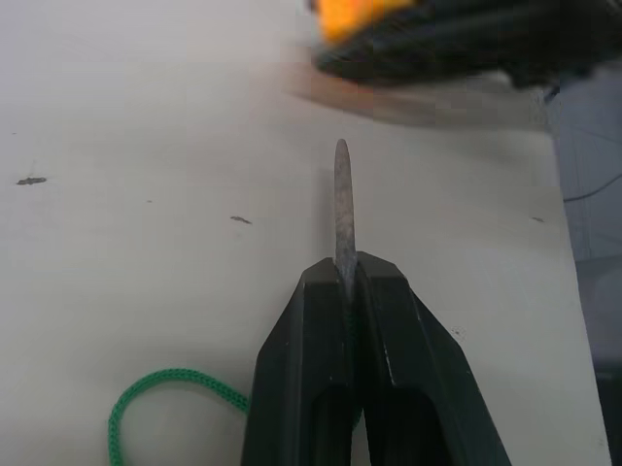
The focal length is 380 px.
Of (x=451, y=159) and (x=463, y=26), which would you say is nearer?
(x=463, y=26)

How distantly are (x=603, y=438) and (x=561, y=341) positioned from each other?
0.94 inches

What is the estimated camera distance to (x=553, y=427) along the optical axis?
0.303ft

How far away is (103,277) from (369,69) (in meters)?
0.11

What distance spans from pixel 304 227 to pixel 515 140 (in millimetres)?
94

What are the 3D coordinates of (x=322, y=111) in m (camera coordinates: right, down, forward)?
(0.004, -0.044, 0.141)

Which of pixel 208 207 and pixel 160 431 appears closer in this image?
pixel 160 431

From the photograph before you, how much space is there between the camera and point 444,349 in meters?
0.07

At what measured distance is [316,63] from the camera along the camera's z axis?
0.15 meters

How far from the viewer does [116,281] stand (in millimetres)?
99

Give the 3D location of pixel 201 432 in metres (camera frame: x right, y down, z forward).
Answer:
(-0.024, 0.045, 0.084)

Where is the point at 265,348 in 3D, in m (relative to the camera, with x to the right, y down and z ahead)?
(-0.008, 0.021, 0.068)

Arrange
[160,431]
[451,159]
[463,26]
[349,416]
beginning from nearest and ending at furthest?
[349,416], [160,431], [463,26], [451,159]

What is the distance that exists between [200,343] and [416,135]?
102mm

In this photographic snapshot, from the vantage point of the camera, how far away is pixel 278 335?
7.0 centimetres

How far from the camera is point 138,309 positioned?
0.316 feet

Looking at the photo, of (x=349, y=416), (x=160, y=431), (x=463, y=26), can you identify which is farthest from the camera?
(x=463, y=26)

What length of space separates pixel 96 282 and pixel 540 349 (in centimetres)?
12.0

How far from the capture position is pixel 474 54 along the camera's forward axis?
11.4 cm

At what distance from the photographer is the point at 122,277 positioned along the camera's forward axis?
0.10 metres

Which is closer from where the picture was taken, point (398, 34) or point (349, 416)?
point (349, 416)

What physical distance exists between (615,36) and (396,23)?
0.199 feet

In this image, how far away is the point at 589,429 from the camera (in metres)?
0.09
